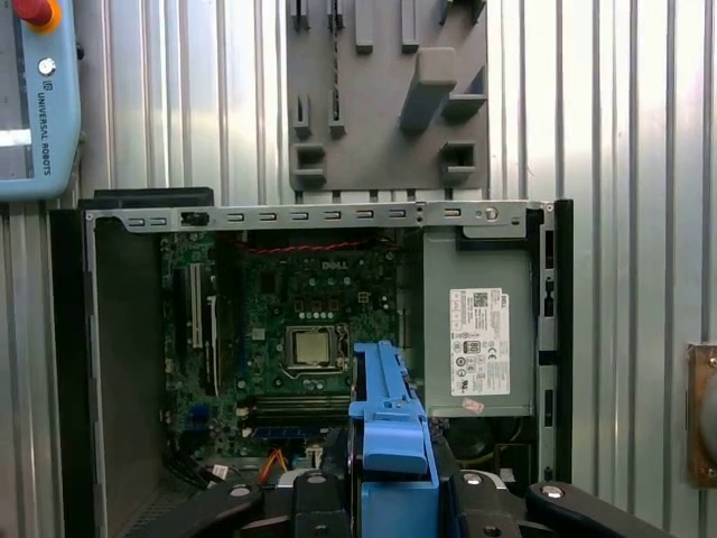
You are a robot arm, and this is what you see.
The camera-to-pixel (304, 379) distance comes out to 462 mm.
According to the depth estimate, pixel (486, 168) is 467 mm from the camera.
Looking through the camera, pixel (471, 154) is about 432 mm away.
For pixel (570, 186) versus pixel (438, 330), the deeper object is pixel (570, 186).
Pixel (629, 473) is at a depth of 481 mm.
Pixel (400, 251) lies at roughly 461 mm from the camera.
